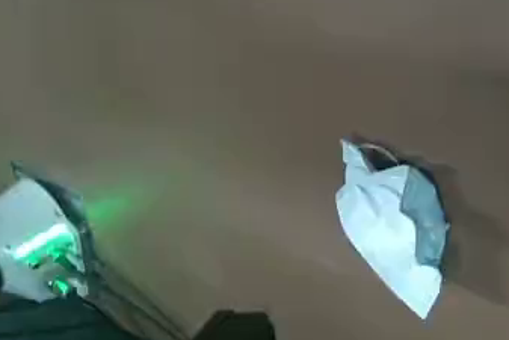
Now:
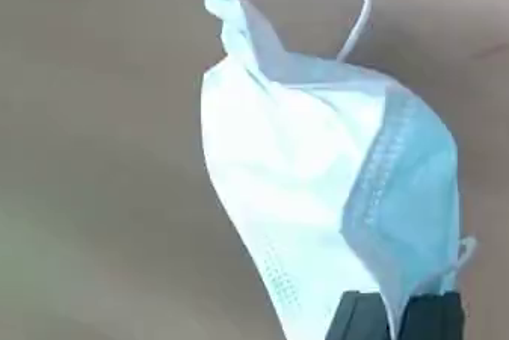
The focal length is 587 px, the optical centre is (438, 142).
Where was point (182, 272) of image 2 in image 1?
[319, 187]
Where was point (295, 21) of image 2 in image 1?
out of view
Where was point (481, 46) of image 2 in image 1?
out of view
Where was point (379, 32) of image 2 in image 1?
out of view
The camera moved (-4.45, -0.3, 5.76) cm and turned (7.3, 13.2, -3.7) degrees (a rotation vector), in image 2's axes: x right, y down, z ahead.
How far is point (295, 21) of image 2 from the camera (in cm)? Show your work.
In image 1: out of view, so can't triangulate
Estimated depth ≈ 39.9 cm
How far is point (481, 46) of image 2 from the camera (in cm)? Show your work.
In image 1: out of view, so can't triangulate
Estimated depth ≈ 36.0 cm
